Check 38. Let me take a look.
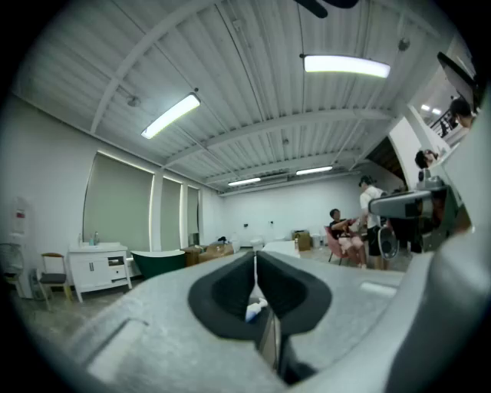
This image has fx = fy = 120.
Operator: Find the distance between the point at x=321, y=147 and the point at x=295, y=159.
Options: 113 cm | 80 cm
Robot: 80 cm
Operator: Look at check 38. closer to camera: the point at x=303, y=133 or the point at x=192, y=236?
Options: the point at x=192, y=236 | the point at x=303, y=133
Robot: the point at x=303, y=133
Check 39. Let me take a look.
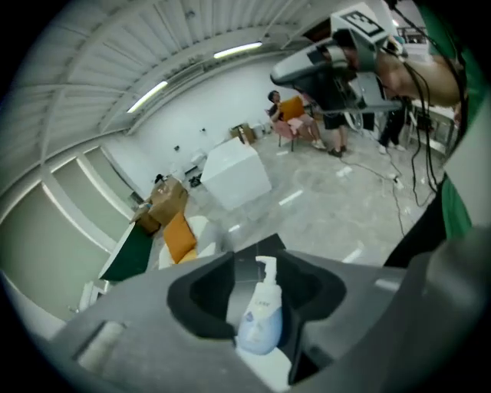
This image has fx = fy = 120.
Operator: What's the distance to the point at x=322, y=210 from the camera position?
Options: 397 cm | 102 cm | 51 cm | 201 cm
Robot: 102 cm
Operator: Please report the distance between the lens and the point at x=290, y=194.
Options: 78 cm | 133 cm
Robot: 133 cm
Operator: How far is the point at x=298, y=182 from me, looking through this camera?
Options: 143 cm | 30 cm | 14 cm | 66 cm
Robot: 143 cm
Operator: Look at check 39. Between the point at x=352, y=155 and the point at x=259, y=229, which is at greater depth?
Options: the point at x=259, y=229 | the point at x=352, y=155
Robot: the point at x=352, y=155
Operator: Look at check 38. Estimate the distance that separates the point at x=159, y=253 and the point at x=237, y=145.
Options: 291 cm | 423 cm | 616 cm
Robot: 291 cm
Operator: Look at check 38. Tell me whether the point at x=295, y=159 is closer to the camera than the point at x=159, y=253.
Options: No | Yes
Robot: No
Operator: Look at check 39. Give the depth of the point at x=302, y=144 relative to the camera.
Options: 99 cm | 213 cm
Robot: 213 cm
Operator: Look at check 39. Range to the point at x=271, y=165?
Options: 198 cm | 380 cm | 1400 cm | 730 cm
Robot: 198 cm
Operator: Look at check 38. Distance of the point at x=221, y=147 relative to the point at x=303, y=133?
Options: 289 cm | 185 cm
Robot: 185 cm
